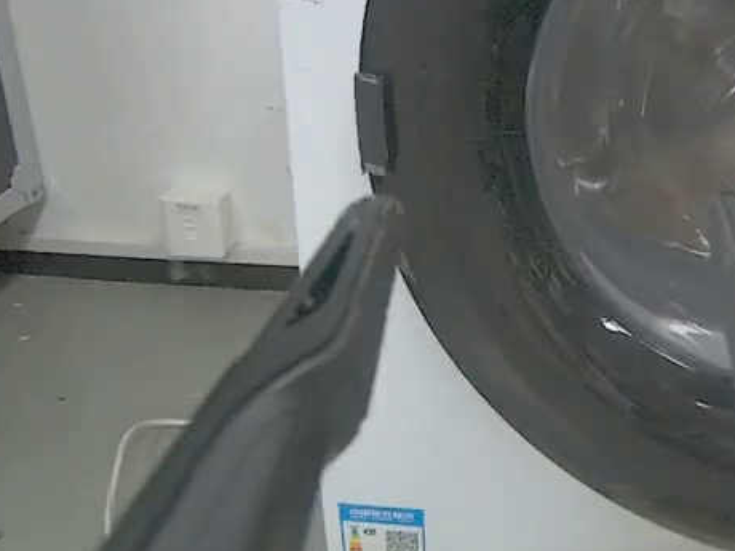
depth reading for the surface at [130, 35] = 110.5 cm
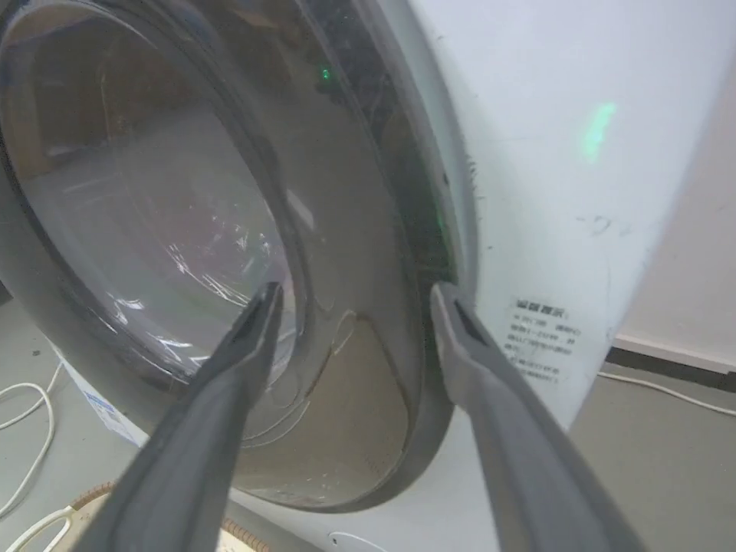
depth reading for the surface at [495, 60] = 14.2 cm
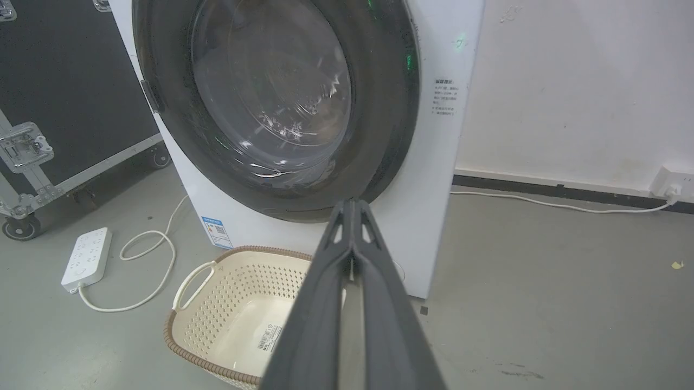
depth reading for the surface at [484, 376] = 49.9 cm
